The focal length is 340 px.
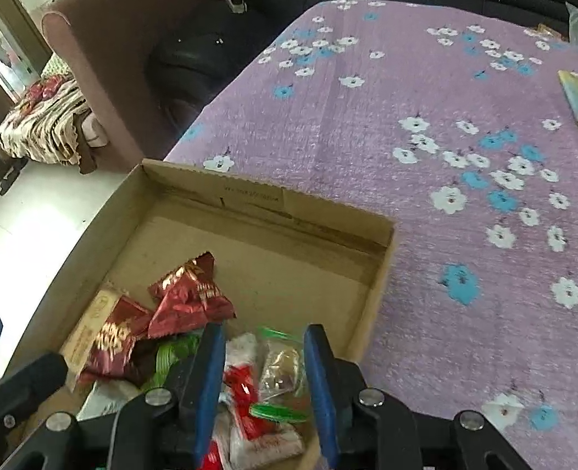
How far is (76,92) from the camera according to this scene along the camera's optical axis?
1.42 meters

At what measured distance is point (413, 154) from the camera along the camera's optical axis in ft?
0.85

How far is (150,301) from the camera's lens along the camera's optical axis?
223mm

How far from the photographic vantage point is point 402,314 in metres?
0.20

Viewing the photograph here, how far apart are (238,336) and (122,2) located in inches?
47.95

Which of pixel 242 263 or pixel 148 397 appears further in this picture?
pixel 242 263

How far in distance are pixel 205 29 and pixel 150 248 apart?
1172mm

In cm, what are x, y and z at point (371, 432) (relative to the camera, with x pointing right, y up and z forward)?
(2.0, -4.6, 6.8)

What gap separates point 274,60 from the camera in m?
0.38

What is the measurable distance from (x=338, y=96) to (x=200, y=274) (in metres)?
0.23

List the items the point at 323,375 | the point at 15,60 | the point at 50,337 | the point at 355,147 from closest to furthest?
the point at 323,375 < the point at 50,337 < the point at 355,147 < the point at 15,60

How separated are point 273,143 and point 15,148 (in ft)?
7.44

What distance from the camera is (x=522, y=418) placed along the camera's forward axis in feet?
0.47

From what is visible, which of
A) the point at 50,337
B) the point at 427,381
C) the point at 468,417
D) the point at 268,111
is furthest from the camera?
the point at 268,111

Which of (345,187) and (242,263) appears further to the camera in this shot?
(345,187)

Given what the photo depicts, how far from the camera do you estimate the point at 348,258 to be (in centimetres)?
22.0

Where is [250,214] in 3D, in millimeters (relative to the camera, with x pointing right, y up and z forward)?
(-28, 15, 246)

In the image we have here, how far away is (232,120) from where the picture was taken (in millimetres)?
320

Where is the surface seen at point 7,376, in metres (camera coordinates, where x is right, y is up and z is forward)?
(-0.103, -0.052, 0.084)

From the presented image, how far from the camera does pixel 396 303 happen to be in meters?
0.20

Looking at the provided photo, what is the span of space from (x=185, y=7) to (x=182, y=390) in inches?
57.52

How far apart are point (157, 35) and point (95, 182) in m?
0.89
